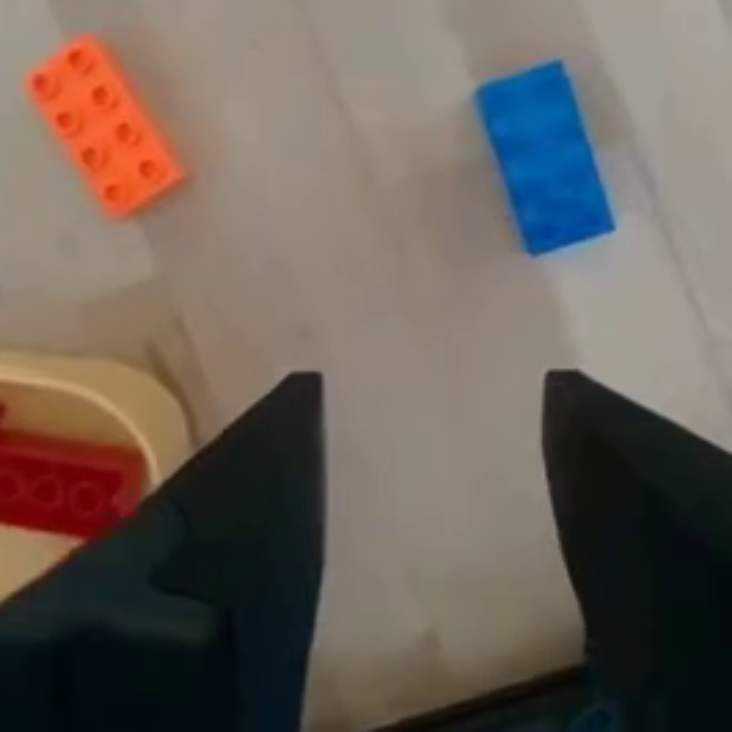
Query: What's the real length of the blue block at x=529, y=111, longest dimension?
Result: About 6.3 cm.
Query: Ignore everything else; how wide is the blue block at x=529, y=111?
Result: About 3.2 cm.
